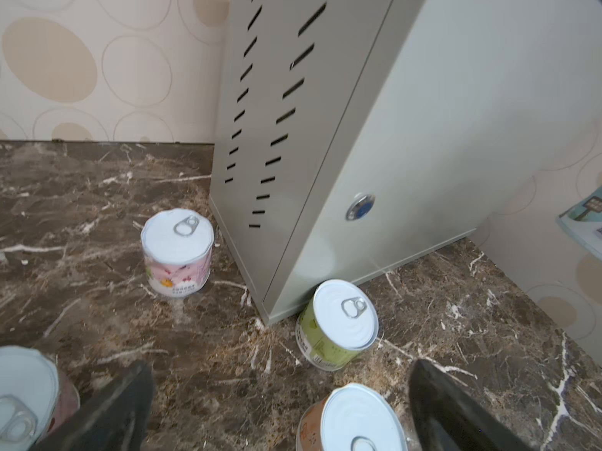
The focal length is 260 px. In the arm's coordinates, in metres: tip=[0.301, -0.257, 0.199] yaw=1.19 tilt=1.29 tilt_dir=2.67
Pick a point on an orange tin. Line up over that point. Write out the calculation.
Orange tin: pixel (352, 426)
Where the gripper would land: below the image
Gap right in the image ≈ 0.102 m
Gap up in the image ≈ 0.015 m
Image right, in the arm's axes = (cos(yaw), sin(yaw)) = (cos(1.19), sin(1.19)) = (0.372, 0.928)
Image up, in the arm's axes = (-sin(yaw), cos(yaw)) = (-0.928, 0.372)
Move = gap right * image right + gap up * image up = 0.102 * (0.372, 0.928) + 0.015 * (-0.928, 0.372) = (0.024, 0.100) m
Target = tip + move = (0.301, -0.257) + (0.024, 0.100) = (0.325, -0.157) m
Distance to move = sqrt(0.024^2 + 0.100^2) = 0.103 m
Already lined up (within 0.02 m)? 0.103 >= 0.02, so no
